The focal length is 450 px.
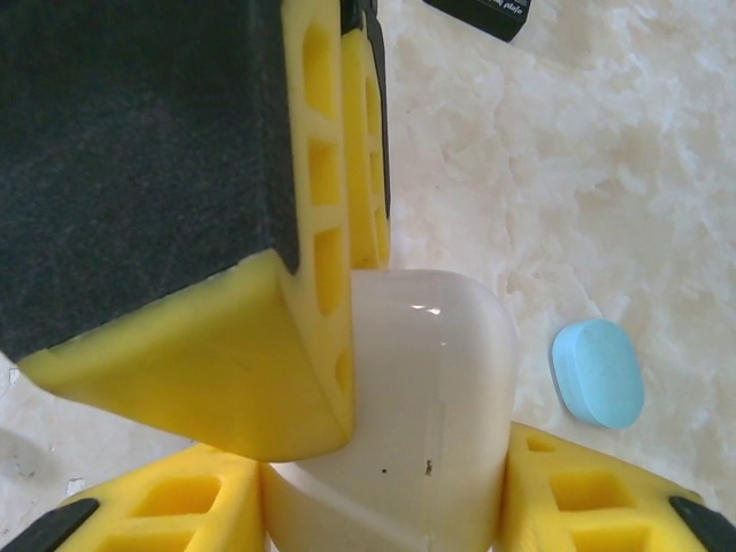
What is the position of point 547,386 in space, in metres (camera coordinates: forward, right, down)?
(0.259, 0.103, 0.061)

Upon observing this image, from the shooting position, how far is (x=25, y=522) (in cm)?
18.6

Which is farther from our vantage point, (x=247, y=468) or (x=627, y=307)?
(x=627, y=307)

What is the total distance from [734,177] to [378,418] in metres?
0.386

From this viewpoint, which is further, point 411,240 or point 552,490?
point 411,240

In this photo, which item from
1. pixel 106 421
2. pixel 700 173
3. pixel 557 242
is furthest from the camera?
pixel 700 173

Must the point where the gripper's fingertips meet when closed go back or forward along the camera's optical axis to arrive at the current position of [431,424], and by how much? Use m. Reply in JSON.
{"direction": "back", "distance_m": 0.024}

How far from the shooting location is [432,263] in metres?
0.256

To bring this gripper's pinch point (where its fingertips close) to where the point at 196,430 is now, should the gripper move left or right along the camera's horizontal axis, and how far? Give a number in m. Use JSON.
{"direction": "left", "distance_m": 0.023}

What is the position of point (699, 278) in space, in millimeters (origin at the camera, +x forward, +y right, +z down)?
(302, 224, -1)

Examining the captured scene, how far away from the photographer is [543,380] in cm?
25.9

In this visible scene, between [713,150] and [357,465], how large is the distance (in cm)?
38.5

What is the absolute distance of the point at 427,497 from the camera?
0.235 feet

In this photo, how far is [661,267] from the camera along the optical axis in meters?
0.297

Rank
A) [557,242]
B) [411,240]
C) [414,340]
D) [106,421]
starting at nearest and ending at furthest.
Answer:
[414,340]
[106,421]
[411,240]
[557,242]

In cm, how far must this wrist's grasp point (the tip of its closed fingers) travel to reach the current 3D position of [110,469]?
16.2

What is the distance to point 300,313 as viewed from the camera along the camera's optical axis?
4.6cm

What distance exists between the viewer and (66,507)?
0.062 meters

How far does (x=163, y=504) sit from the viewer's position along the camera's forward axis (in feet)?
0.227

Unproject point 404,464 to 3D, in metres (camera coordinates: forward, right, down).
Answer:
(0.070, 0.006, 0.029)

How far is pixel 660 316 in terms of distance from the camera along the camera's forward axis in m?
0.288

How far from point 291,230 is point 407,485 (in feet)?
0.158

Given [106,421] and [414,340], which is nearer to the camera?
[414,340]

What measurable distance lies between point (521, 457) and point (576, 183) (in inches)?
10.25

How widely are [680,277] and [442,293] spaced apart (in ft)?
0.983

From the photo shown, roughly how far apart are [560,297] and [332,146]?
0.248 meters

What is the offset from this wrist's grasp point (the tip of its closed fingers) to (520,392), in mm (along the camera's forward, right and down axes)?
(160, 85, 28)
